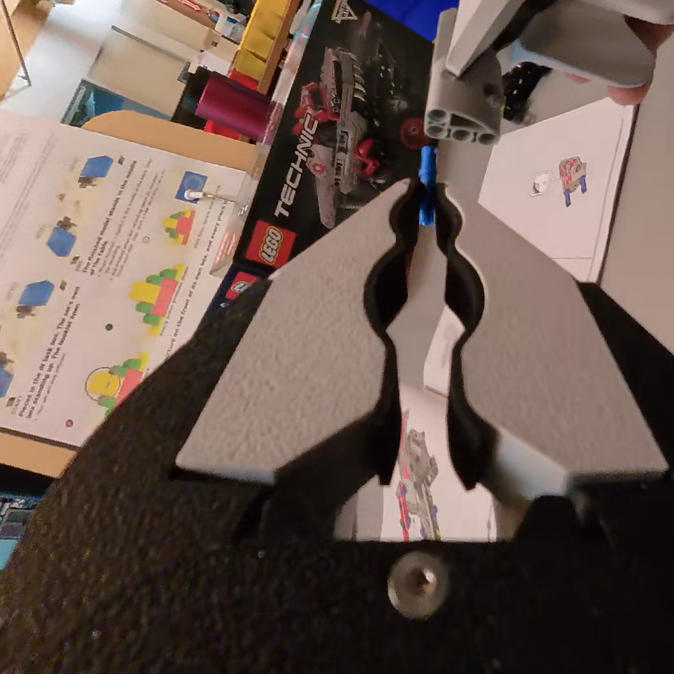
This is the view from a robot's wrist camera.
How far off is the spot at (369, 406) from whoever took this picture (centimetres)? 7.6 centimetres
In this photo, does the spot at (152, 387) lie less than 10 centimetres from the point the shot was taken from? yes
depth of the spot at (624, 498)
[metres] 0.061 metres
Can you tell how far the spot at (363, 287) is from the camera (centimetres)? 9.5 centimetres
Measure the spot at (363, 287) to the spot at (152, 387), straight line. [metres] 0.038 metres
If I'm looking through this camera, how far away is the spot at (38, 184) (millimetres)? 533 millimetres
